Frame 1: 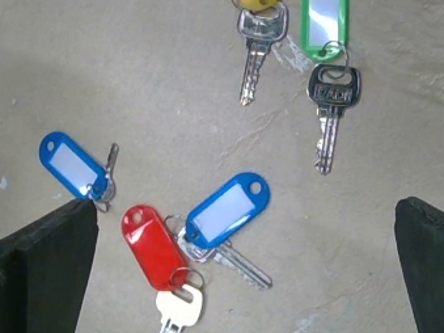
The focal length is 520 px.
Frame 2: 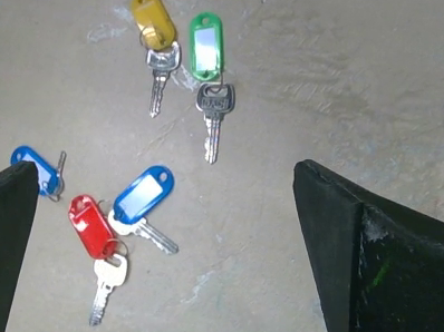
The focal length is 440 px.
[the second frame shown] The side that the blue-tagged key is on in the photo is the left.
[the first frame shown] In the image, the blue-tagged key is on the left.
